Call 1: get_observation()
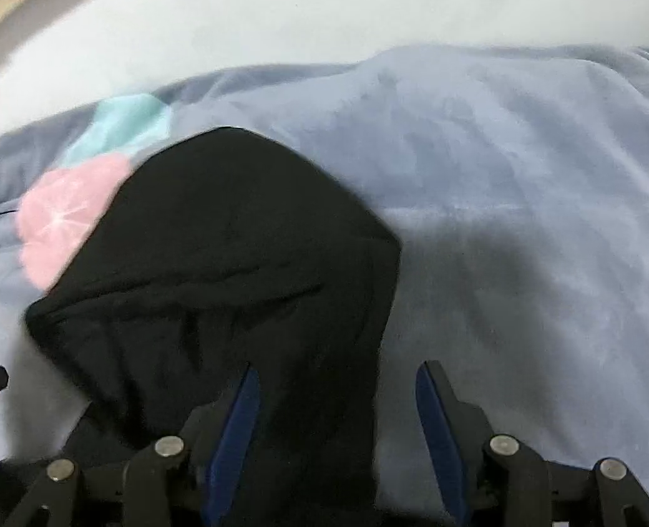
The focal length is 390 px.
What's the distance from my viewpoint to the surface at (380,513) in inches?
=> 7.1 inches
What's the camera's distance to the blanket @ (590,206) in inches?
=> 8.4 inches
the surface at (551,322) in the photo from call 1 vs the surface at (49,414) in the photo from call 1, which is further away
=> the surface at (49,414) in the photo from call 1
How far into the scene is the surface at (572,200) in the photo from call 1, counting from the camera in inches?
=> 8.6 inches
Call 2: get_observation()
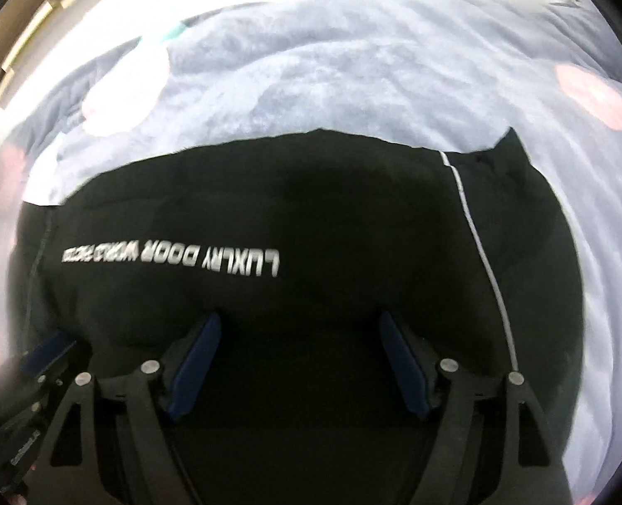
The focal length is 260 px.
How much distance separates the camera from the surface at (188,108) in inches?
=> 9.0 inches
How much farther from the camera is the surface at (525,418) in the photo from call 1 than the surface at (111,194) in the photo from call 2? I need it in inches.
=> 1.9 inches
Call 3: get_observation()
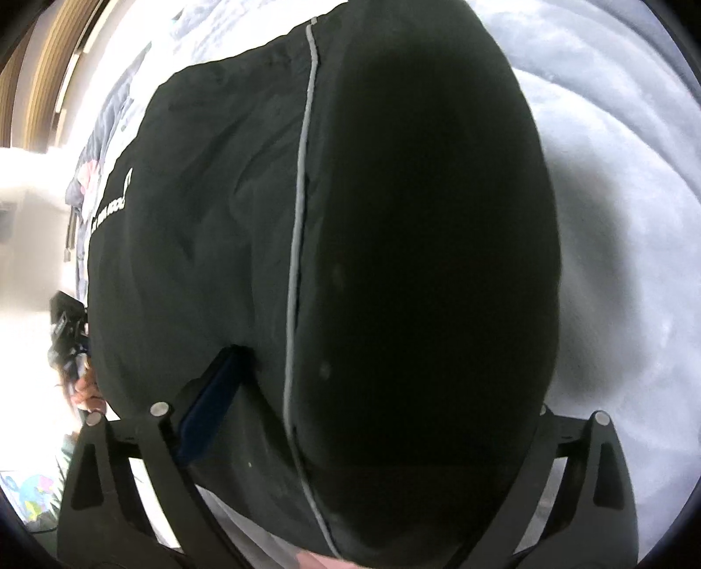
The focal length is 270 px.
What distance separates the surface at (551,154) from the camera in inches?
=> 3.8 inches
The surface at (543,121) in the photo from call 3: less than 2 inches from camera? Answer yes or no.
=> no
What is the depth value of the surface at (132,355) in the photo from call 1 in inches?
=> 8.6 inches
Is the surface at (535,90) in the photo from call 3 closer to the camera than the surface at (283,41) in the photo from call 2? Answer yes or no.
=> yes
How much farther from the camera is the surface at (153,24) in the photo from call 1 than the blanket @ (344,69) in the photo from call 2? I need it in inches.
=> 4.1 inches
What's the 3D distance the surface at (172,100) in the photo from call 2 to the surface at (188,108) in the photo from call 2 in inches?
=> 1.4 inches
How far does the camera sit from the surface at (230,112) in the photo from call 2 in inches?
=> 8.3 inches
